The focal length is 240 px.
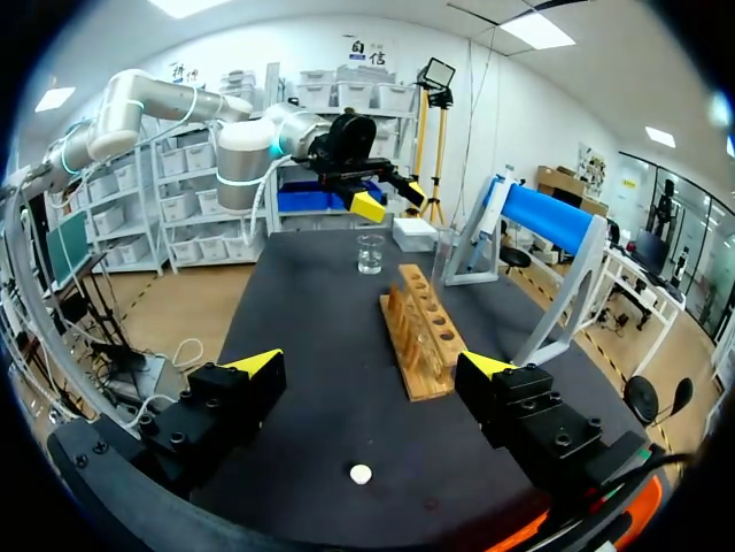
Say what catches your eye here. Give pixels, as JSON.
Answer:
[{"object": "rack", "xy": [419, 334]}, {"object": "glass beaker", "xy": [370, 254]}]

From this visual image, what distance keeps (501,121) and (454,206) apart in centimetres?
130.6

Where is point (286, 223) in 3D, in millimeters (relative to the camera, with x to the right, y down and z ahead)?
(-822, -438, 2188)

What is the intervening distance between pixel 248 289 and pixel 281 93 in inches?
84.10

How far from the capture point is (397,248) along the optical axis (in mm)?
749

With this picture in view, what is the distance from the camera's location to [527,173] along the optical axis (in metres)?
2.643

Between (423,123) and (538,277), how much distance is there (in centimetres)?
197.3

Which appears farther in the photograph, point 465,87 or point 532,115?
point 532,115

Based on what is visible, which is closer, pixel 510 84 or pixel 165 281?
pixel 165 281

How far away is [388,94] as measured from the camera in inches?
61.51

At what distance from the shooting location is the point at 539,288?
2018 millimetres

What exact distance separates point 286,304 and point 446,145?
8.283 ft

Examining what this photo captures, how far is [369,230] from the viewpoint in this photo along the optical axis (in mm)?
881

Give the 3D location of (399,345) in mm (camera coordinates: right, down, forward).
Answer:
(43, 123, 378)

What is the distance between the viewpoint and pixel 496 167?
8.347 ft

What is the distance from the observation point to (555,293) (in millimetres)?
1941

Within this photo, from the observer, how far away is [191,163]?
1.493m

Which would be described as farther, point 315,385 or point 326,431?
point 315,385
